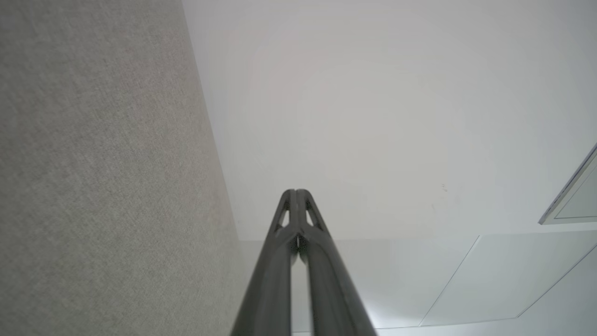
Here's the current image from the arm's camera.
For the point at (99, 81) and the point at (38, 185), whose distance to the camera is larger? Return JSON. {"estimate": "point at (99, 81)"}
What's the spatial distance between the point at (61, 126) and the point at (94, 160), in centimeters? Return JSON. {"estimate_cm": 3.1}
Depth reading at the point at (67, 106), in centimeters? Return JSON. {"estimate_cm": 14.3}
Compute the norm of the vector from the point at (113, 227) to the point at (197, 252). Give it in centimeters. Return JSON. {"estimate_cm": 15.8}
